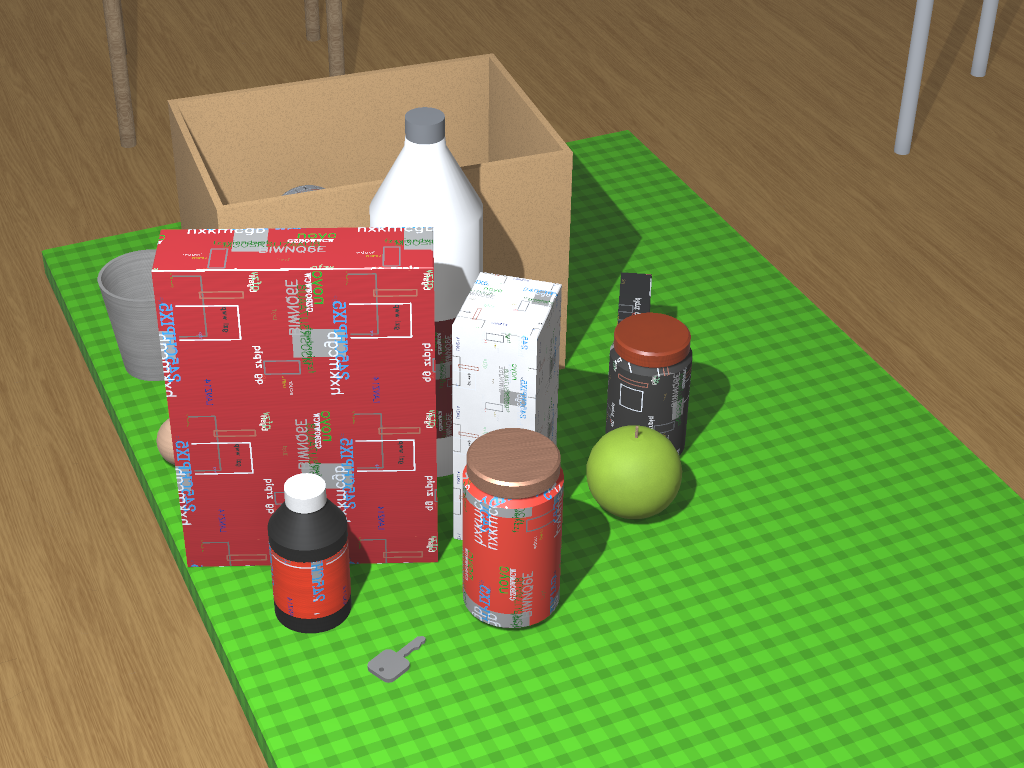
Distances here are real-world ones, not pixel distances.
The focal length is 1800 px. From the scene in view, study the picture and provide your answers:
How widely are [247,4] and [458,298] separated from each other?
2.480 metres

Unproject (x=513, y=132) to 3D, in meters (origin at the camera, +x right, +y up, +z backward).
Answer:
(0.001, 0.226, -1.615)

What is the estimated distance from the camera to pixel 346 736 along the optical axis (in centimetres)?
125.7

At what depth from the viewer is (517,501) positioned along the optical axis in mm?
1273

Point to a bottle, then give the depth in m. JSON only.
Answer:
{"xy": [309, 558], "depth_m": 1.297}

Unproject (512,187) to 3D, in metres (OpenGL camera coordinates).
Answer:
(0.000, 0.163, -1.494)

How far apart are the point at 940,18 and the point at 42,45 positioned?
1.820 meters

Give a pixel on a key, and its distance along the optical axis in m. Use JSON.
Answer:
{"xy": [394, 661], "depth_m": 1.312}

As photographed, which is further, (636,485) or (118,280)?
(118,280)

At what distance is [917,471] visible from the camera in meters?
1.508

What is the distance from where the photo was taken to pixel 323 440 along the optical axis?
1331 millimetres

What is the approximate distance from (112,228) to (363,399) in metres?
1.781

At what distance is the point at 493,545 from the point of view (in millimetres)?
1296

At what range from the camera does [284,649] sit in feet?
4.351

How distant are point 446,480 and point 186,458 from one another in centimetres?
24.4

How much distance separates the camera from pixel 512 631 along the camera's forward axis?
1345 mm

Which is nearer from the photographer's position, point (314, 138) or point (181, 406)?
point (181, 406)

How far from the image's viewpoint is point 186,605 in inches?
88.31

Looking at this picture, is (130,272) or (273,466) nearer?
(273,466)
